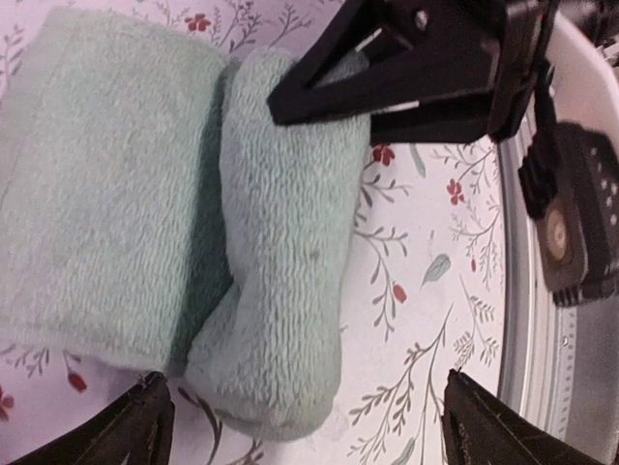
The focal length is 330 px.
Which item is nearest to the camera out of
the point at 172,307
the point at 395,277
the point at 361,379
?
the point at 172,307

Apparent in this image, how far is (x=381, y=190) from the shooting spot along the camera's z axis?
170 millimetres

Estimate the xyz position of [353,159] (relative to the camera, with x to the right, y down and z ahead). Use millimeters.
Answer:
(16, -23, 111)

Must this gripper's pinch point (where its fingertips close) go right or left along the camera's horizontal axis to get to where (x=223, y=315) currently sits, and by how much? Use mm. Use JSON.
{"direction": "left", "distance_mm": 27}

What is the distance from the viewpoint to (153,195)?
0.109 meters

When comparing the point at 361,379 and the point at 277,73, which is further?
the point at 361,379

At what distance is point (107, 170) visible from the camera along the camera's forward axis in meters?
0.103

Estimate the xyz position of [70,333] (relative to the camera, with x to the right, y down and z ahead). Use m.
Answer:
(-0.080, 0.036, 0.087)

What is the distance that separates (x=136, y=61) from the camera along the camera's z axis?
11.5 centimetres

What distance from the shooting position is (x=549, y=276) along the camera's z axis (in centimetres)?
8.7

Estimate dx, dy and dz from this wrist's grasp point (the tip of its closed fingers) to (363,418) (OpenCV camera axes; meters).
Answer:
(0.026, 0.037, 0.041)

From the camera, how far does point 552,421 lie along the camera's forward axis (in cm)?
21.4

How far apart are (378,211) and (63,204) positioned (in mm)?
141

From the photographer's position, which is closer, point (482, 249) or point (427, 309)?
point (427, 309)

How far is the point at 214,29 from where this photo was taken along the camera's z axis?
0.147 meters

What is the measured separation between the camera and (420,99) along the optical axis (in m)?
0.097

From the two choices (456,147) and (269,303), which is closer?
(269,303)

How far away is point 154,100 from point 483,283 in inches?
8.41

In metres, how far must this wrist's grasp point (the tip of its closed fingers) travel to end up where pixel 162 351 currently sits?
0.051

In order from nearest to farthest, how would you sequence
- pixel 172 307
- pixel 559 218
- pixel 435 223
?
pixel 559 218
pixel 172 307
pixel 435 223

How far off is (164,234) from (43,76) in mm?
88

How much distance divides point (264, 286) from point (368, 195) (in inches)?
3.55

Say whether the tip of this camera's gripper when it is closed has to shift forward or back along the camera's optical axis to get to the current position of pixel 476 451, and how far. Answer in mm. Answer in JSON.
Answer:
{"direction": "back", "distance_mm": 21}

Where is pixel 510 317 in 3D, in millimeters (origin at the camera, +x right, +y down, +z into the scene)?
(150, 66, 206)

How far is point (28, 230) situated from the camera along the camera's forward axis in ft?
0.275

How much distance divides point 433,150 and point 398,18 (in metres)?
0.113

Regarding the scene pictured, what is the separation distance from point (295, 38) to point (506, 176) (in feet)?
0.667
